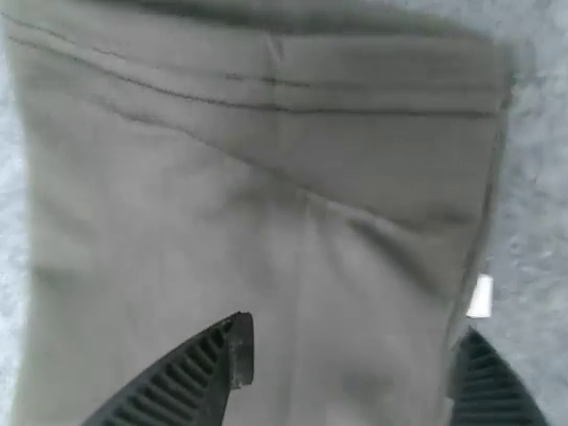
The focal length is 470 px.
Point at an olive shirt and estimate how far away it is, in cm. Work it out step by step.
Location: (256, 209)
Edge pixels: (30, 251), (482, 251)
Span in the image = 482 - 30 = 452 px
Actual span ≈ 16.6 cm
Depth = focal length * actual span / span in the image = 470 * 16.6 / 452 = 17.3 cm
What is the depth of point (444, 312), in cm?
15.3
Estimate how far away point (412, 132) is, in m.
0.15
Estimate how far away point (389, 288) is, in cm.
15.4
